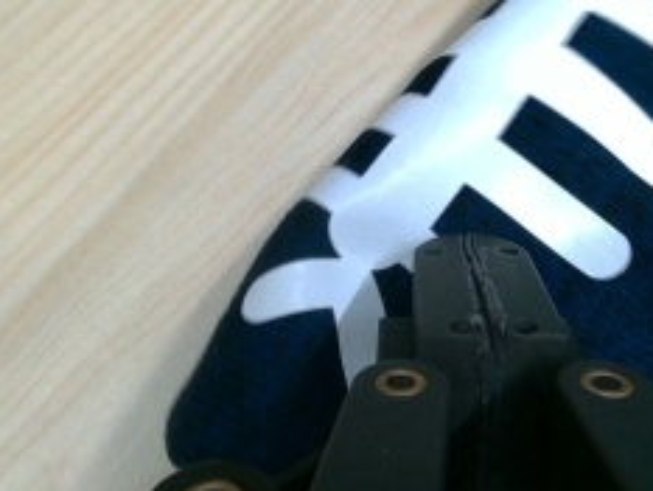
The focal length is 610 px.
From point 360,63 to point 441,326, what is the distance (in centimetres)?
11.4

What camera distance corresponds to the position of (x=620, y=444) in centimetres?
5.8

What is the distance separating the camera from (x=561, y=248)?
5.11 inches

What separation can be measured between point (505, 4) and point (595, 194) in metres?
0.07

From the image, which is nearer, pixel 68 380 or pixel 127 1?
pixel 68 380

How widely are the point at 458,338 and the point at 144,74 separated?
133mm

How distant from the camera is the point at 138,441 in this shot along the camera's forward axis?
0.14 metres

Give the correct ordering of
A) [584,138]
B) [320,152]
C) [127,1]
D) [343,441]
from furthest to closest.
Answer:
[127,1] → [320,152] → [584,138] → [343,441]

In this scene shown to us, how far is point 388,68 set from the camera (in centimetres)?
17.5

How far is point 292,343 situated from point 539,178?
0.07 metres

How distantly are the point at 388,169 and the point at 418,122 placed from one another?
0.058ft

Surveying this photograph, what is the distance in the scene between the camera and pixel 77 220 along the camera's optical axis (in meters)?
0.16

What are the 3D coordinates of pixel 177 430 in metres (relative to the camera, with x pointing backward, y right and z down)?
(-0.121, -0.028, 0.035)

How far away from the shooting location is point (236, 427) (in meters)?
0.11

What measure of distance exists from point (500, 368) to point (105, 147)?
129mm

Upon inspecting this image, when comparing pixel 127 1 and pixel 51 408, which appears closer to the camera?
pixel 51 408

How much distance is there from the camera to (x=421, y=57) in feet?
0.58

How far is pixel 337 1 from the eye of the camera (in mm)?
184

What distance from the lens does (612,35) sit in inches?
6.10

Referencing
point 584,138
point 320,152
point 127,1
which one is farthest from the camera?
point 127,1

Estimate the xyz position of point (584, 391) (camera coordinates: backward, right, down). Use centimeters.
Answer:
(-6.8, 3.0, 1.7)

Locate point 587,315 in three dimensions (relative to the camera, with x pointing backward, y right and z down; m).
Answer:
(-0.122, 0.055, 0.015)
